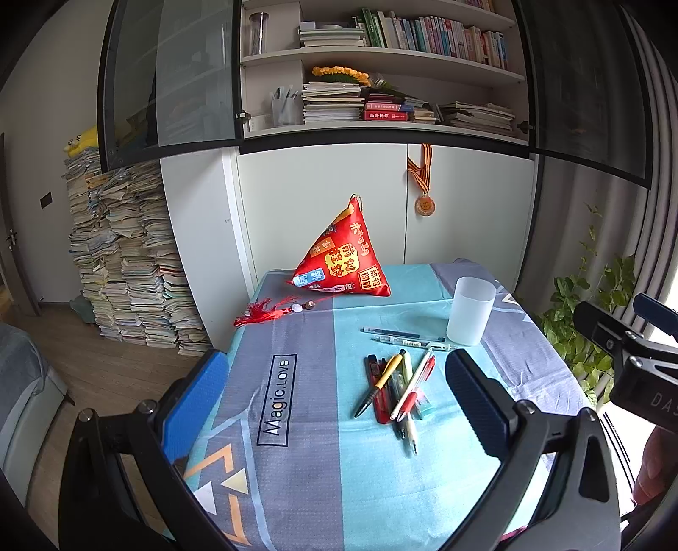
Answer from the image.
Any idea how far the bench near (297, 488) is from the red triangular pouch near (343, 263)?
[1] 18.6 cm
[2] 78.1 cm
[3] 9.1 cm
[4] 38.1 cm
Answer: [4]
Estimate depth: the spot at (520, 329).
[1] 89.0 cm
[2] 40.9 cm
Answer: [2]
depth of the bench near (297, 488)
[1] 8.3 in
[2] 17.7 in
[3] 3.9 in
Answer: [1]
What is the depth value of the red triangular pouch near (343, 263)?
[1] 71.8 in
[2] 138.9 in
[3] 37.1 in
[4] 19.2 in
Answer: [4]
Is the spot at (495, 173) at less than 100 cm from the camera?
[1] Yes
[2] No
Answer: [1]
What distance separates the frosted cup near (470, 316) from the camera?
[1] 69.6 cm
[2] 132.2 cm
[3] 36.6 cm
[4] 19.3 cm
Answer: [3]
